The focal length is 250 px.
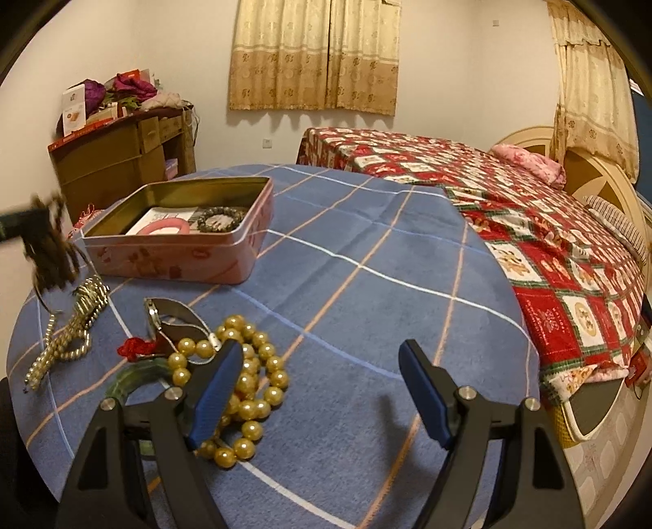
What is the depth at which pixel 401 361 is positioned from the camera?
0.365 feet

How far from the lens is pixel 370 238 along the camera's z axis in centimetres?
27.3

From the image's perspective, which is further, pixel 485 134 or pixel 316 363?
pixel 485 134

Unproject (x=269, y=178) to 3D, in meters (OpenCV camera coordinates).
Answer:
(-0.059, -0.121, 0.285)

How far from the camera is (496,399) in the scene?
120 millimetres

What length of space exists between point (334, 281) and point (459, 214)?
210 mm

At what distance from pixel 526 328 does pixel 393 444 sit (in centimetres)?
20.0

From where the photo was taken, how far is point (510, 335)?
15.8cm

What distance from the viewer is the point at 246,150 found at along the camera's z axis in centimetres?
203.4

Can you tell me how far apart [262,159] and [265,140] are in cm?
19.3

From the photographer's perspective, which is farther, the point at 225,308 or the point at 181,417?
the point at 225,308

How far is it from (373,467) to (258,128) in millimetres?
2388

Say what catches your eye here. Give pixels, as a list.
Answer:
- bed (550, 228)

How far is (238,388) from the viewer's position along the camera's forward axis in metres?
0.118

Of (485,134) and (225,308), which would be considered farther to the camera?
(485,134)

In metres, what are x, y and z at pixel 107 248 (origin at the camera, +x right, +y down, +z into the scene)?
(-0.211, -0.029, 0.184)

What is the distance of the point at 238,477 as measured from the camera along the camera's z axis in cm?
8.8

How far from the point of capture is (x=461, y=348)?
0.504ft
